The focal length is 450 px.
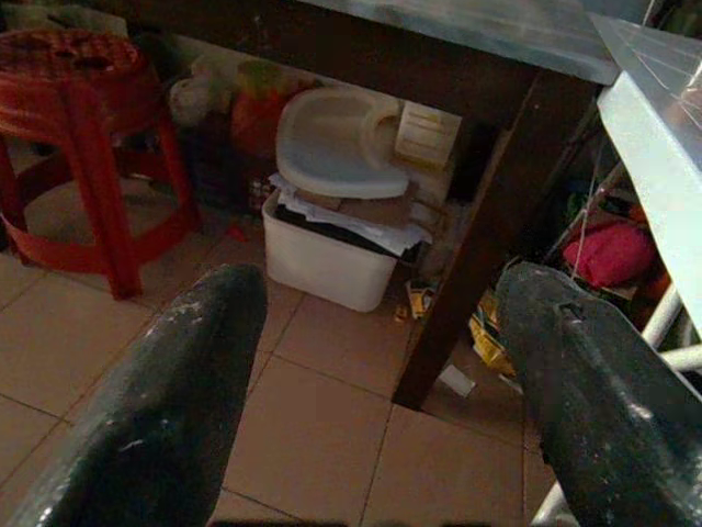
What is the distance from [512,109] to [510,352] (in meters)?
0.452

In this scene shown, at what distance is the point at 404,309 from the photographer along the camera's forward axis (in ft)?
3.531

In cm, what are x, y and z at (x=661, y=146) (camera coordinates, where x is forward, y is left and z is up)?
(30.7, -21.3, 8.1)

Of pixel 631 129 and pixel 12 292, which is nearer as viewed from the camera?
pixel 631 129

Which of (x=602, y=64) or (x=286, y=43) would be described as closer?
(x=602, y=64)

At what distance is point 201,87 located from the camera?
42.85 inches

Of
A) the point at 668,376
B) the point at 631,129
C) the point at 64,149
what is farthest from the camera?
the point at 64,149

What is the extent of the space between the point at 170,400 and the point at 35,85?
849mm

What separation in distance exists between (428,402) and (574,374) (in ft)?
2.916

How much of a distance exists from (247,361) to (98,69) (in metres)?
0.884

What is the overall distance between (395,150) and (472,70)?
57.0 cm

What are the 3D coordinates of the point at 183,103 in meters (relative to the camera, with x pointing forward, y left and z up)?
(1.066, 0.411, 0.383)

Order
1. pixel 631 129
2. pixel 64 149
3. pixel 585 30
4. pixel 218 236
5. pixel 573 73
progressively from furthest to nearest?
pixel 218 236 → pixel 64 149 → pixel 585 30 → pixel 573 73 → pixel 631 129

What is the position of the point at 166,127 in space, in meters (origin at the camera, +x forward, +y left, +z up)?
(0.917, 0.390, 0.280)

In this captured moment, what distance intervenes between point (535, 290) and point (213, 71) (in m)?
1.187

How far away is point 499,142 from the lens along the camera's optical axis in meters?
0.546

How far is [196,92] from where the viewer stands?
108.2cm

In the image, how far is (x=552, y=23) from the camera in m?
0.505

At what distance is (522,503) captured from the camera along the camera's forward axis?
79.6cm

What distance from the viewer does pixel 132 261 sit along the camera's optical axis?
3.027 feet

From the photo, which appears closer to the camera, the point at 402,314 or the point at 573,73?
the point at 573,73

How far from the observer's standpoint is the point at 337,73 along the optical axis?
0.512 metres

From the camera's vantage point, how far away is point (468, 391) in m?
0.938
